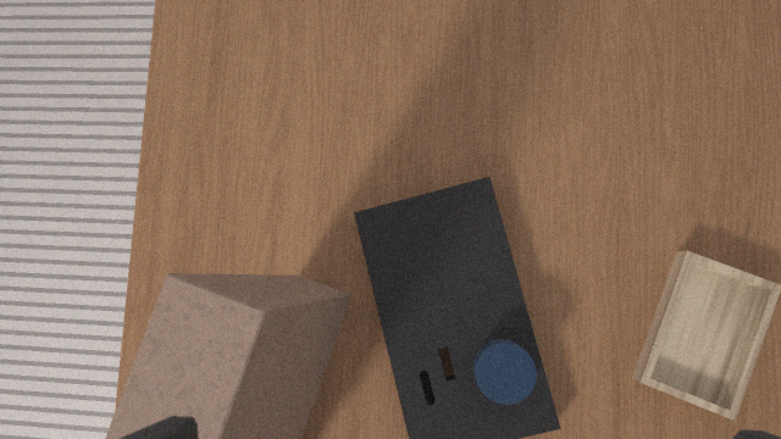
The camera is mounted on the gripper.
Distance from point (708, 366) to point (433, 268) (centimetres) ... 18
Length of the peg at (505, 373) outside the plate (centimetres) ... 2
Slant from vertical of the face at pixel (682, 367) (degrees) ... 90
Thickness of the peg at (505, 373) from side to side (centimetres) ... 4
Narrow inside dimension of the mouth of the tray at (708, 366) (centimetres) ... 5
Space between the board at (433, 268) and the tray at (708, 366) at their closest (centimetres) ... 5
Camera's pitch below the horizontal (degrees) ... 81
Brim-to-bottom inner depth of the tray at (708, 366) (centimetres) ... 1
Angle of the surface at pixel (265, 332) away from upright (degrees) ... 0
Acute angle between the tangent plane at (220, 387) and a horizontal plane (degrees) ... 0
